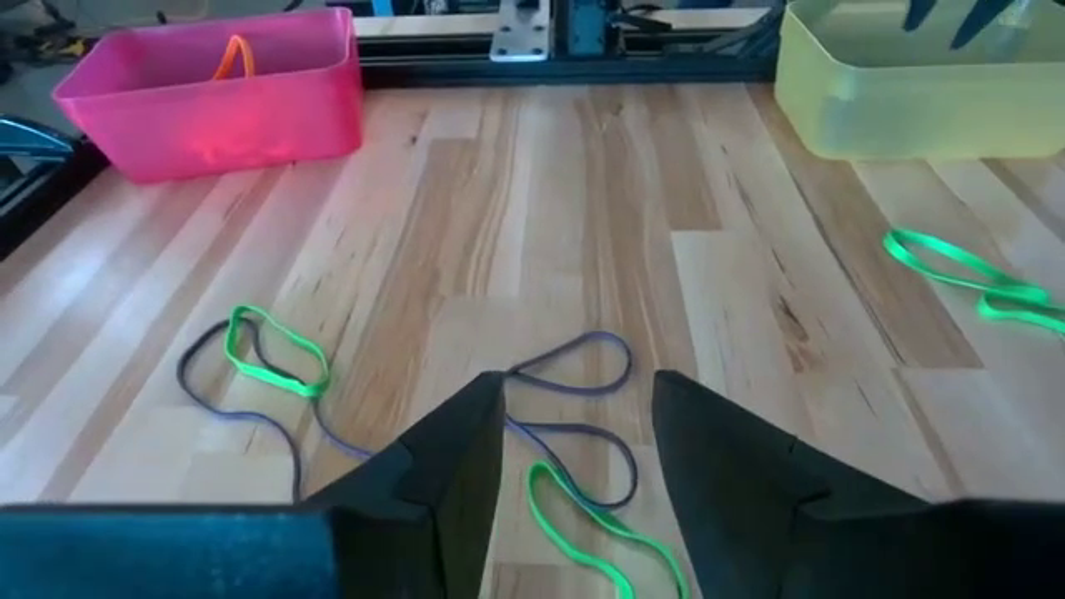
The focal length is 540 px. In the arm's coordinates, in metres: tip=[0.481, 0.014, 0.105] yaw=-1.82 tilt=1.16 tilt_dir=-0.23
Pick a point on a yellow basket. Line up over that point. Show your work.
Yellow basket: at (886, 97)
Spot straight below the gripper: (584, 594)
Offset right in the picture ≈ 0.208 m
Offset up in the picture ≈ 0.266 m
Picture right, in the arm's axes = (cos(yaw), sin(yaw)) = (cos(-1.82), sin(-1.82)) = (-0.247, -0.969)
Picture up, in the arm's axes = (-sin(yaw), cos(yaw)) = (0.969, -0.247)
Move = offset right × picture right + offset up × picture up = 0.208 × (-0.247, -0.969) + 0.266 × (0.969, -0.247) = (0.206, -0.267) m
Target = tip + move = (0.481, 0.014) + (0.206, -0.267) = (0.687, -0.253) m
Length of the move = √(0.206² + (-0.267)²) = 0.337 m
Lined up already (within 0.02 m)? 0.337 ≥ 0.02, so no
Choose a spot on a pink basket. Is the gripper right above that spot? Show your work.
Pink basket: at (178, 125)
Spot straight below the gripper: (584, 594)
Offset right in the picture ≈ -0.250 m
Offset up in the picture ≈ 0.271 m
Picture right, in the arm's axes = (cos(yaw), sin(yaw)) = (cos(-1.82), sin(-1.82)) = (-0.247, -0.969)
Picture up, in the arm's axes = (-sin(yaw), cos(yaw)) = (0.969, -0.247)
Move = offset right × picture right + offset up × picture up = -0.250 × (-0.247, -0.969) + 0.271 × (0.969, -0.247) = (0.324, 0.175) m
Target = tip + move = (0.481, 0.014) + (0.324, 0.175) = (0.805, 0.189) m
Length of the move = √(0.324² + 0.175²) = 0.368 m
Lined up (within 0.02 m)? 0.368 ≥ 0.02, so no
